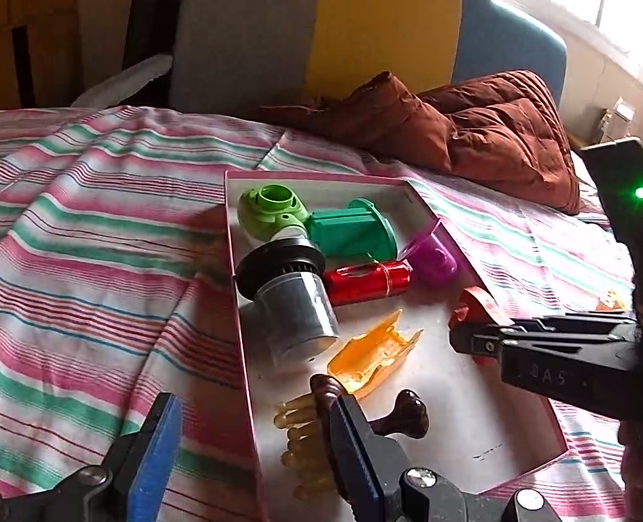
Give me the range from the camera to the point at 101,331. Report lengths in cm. Roughly 21.7 cm.
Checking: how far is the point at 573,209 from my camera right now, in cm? Roughly 59.4 cm.
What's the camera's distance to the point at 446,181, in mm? Roughly 501 mm.
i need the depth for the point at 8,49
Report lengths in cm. Roughly 71.3 cm.
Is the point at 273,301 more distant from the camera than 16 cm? Yes.
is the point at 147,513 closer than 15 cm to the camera Yes.
